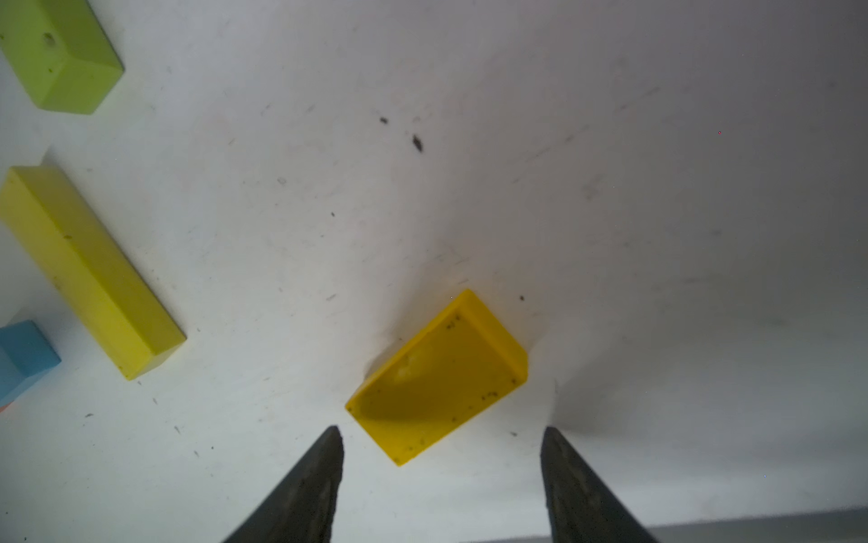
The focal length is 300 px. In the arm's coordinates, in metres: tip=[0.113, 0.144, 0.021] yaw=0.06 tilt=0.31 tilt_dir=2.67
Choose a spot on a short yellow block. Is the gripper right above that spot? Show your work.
Short yellow block: at (441, 376)
Spot straight below the gripper: (439, 436)
Gap right in the picture ≈ 0.000 m
Gap up in the picture ≈ 0.021 m
Picture right, in the arm's axes = (cos(yaw), sin(yaw)) = (cos(0.06), sin(0.06)) = (0.998, 0.060)
Picture up, in the arm's axes = (-sin(yaw), cos(yaw)) = (-0.060, 0.998)
Move = gap right * picture right + gap up * picture up = 0.000 * (0.998, 0.060) + 0.021 * (-0.060, 0.998) = (-0.001, 0.021) m
New position = tip + move = (0.113, 0.144) + (-0.001, 0.021) = (0.112, 0.165) m
Distance to move = sqrt((-0.001)^2 + 0.021^2) = 0.021 m
Lined up (within 0.02 m)? 0.021 >= 0.02, so no
